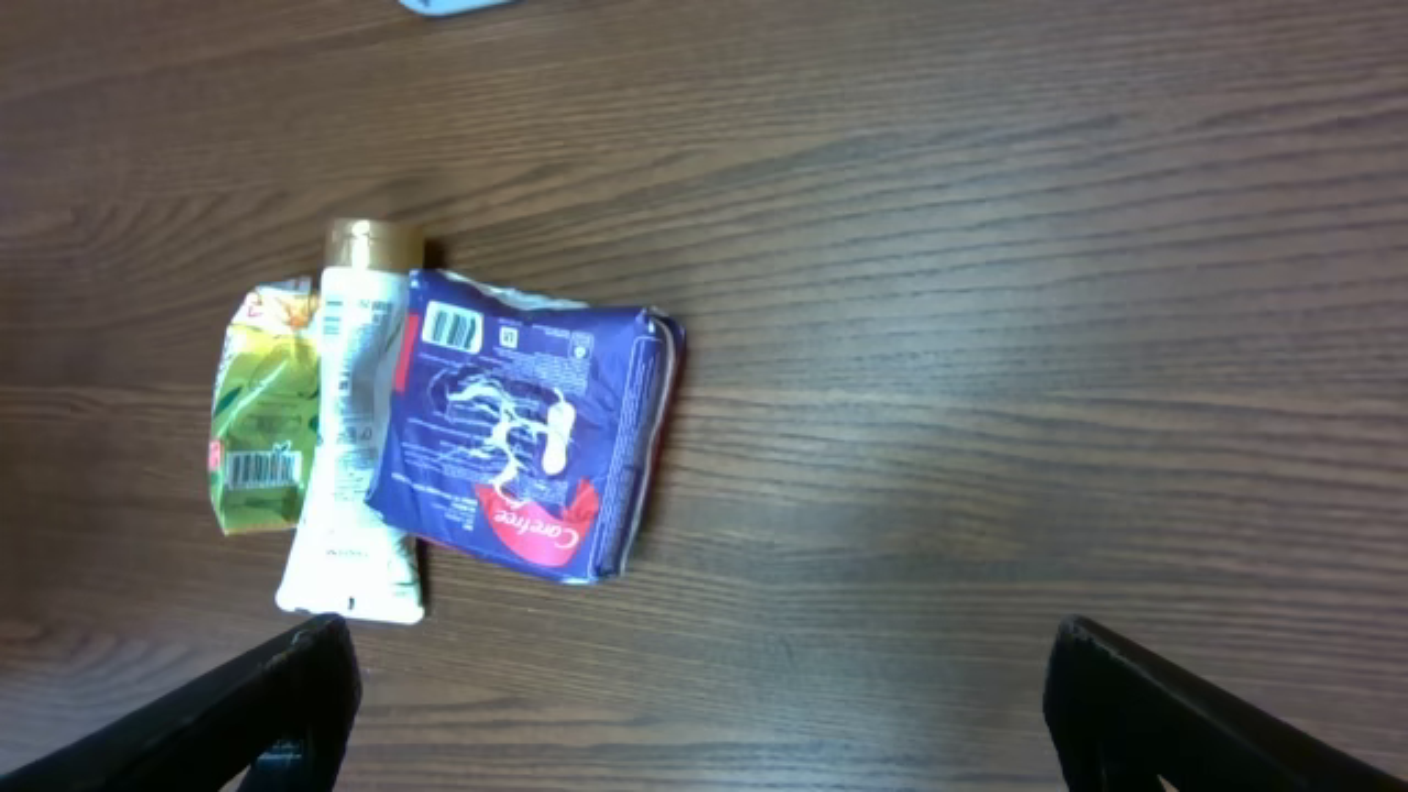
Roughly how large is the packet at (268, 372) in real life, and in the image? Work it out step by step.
Actual span ≈ 13.2 cm
Endpoints: (254, 531), (276, 283)
Span in the image = √((276 - 254)² + (531 - 283)²) = 249 px
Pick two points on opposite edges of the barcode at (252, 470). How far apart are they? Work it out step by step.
Actual span ≈ 3.7 cm
Endpoints: (225, 470), (300, 470)
Span in the image = 300 - 225 = 75 px
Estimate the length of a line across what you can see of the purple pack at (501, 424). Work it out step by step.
Actual span ≈ 12.7 cm
Endpoints: (392, 404), (654, 454)
Span in the image = √((654 - 392)² + (454 - 404)²) = 267 px
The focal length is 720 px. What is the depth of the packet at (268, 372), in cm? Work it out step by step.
Distance = focal length · actual span / span in the image = 720 · 13.2 / 249 = 38.2 cm
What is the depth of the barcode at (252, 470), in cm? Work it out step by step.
Distance = focal length · actual span / span in the image = 720 · 3.7 / 75 = 35.5 cm
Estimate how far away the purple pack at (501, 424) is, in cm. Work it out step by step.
Distance = focal length · actual span / span in the image = 720 · 12.7 / 267 = 34.2 cm
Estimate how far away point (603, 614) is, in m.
0.36
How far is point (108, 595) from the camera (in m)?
0.47
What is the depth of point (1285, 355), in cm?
28.5
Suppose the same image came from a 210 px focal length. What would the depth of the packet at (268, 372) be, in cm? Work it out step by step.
Distance = focal length · actual span / span in the image = 210 · 13.2 / 249 = 11.1 cm
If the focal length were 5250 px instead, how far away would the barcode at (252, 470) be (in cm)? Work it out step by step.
Distance = focal length · actual span / span in the image = 5250 · 3.7 / 75 = 259.0 cm
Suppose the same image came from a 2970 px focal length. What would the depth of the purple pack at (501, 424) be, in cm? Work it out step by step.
Distance = focal length · actual span / span in the image = 2970 · 12.7 / 267 = 141.3 cm
